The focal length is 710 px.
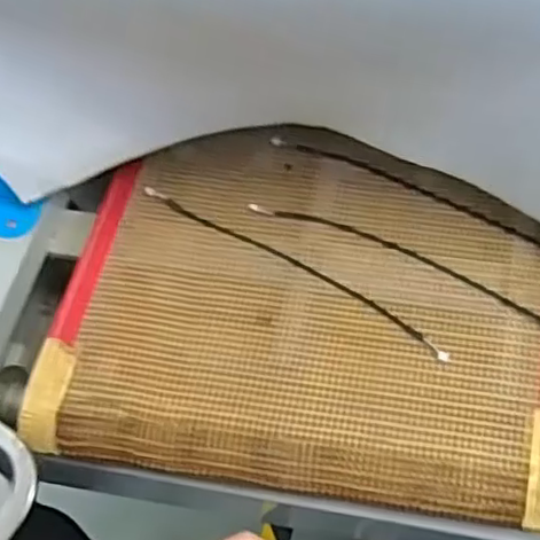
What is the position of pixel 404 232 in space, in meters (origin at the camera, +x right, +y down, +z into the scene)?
(0.108, -0.029, 0.562)

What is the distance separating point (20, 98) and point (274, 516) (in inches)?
28.18

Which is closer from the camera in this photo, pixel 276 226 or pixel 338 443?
pixel 338 443

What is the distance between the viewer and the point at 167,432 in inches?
20.03

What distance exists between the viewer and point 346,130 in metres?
0.553

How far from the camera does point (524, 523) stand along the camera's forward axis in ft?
1.463

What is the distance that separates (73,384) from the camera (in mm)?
533

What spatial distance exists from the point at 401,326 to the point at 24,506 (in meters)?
0.279

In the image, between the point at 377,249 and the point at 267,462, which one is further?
the point at 377,249

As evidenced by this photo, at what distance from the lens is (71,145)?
575 mm

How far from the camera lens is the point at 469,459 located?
18.31 inches

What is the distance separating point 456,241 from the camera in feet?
1.810

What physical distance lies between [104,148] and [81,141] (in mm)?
18

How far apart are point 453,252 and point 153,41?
263 millimetres

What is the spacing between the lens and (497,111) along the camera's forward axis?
46.9cm

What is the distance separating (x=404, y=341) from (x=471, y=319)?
0.053m

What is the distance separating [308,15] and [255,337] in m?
0.226

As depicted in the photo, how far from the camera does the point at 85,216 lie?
657mm

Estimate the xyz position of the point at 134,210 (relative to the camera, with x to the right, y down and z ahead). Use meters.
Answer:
(-0.108, -0.047, 0.610)

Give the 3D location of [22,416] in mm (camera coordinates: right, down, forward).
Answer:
(-177, 108, 533)

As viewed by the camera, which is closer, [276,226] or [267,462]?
[267,462]
